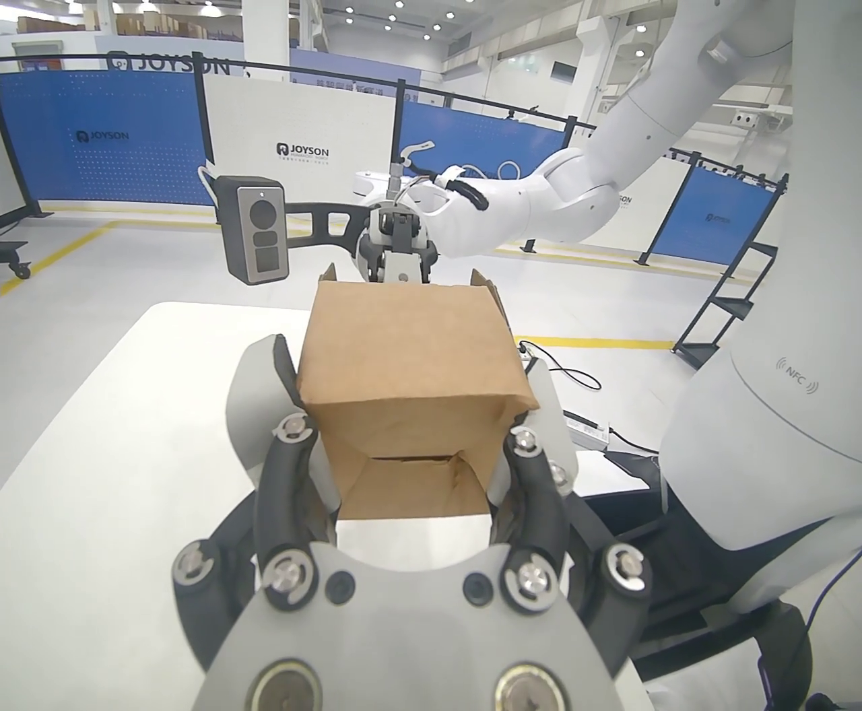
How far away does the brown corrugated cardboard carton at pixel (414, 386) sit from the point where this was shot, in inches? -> The z-distance from the camera to the brown corrugated cardboard carton at pixel (414, 386) is 3.9 in.
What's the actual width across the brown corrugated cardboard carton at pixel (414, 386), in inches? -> From the image, the width of the brown corrugated cardboard carton at pixel (414, 386) is estimated at 2.8 in.
